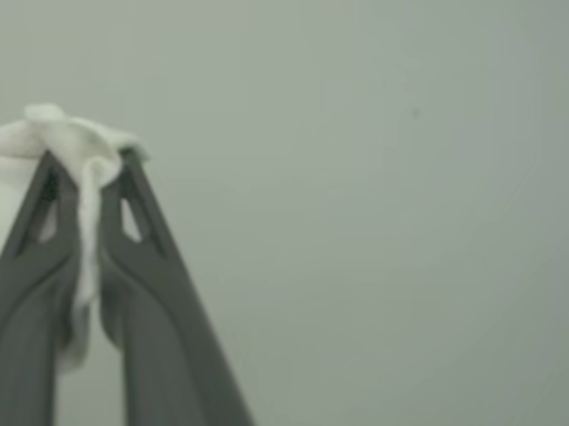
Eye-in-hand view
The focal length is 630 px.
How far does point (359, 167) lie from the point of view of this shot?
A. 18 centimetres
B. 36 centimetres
B
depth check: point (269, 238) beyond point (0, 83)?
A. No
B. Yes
B
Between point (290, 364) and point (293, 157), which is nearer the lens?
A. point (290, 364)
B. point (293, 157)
B
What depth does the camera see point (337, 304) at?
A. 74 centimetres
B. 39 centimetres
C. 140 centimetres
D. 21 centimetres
B
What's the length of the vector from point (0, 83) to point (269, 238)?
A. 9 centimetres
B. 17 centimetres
B
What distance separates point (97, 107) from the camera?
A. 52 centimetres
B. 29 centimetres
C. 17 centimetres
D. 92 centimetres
B
